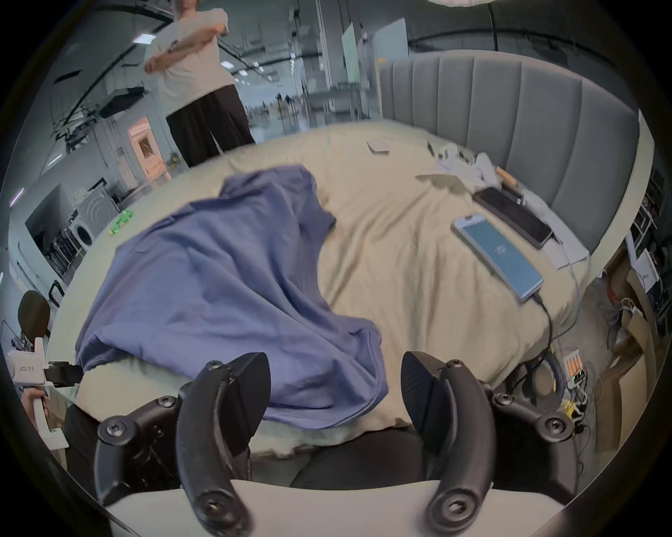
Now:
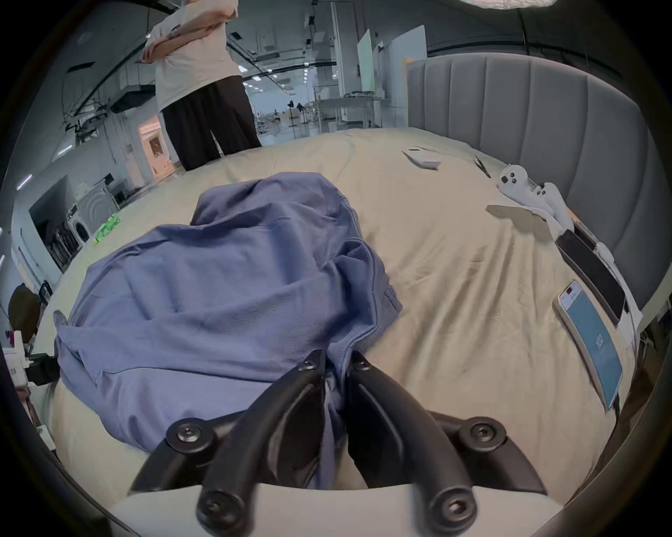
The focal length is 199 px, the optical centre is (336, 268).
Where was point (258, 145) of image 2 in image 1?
[252, 141]
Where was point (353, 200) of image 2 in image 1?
[320, 179]
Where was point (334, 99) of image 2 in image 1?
[321, 91]
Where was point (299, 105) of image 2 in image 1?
[287, 97]
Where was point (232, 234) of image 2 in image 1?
[245, 200]
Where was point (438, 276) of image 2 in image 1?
[361, 211]
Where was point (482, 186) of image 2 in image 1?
[422, 162]
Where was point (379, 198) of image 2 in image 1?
[338, 176]
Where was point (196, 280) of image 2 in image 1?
[228, 225]
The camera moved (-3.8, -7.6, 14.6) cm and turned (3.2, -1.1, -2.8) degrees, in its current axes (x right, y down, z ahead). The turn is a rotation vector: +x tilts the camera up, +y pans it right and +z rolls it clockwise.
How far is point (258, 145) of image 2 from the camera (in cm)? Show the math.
In image 1: (252, 141)
Lens distortion: too large to triangulate
Estimated depth ≈ 74.3 cm
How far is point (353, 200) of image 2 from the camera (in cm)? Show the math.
In image 1: (320, 179)
Lens distortion: too large to triangulate
Estimated depth ≈ 25.6 cm
